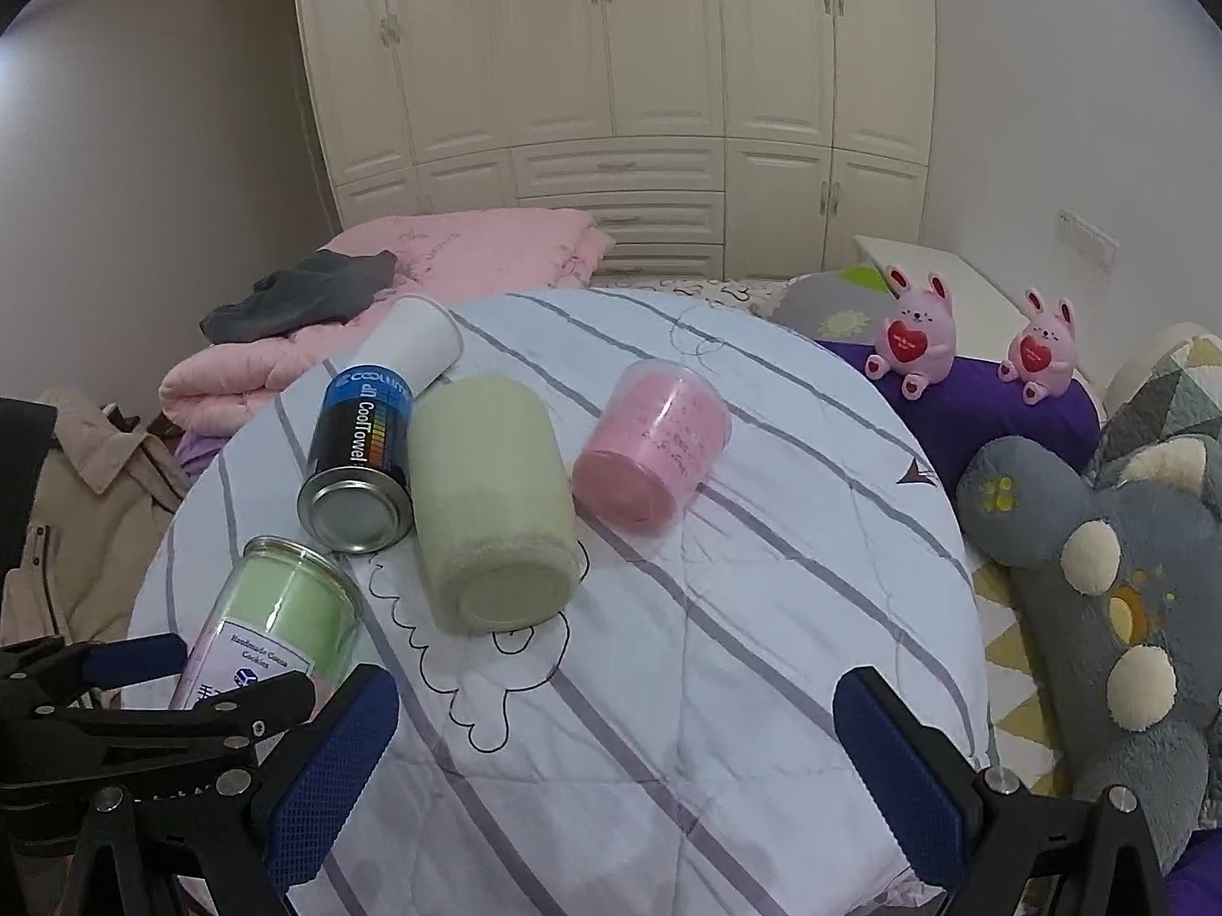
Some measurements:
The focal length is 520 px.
> As the camera sees it, how much left or right, up or down, and forward or back does the pink ribbed cup at (662, 434) need to travel to get to the white wardrobe at (732, 101)?
right: 38.9 cm / up: 140.5 cm / forward: 108.8 cm
> Would you say the pink ribbed cup at (662, 434) is wider than 10 cm?
no
